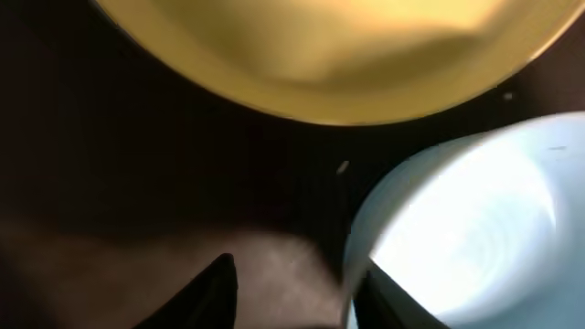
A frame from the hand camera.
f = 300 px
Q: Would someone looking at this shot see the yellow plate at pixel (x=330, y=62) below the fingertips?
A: No.
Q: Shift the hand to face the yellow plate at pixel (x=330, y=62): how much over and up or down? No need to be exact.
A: 13 millimetres right, then 59 millimetres up.
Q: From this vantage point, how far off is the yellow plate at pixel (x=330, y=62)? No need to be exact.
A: 104 millimetres.
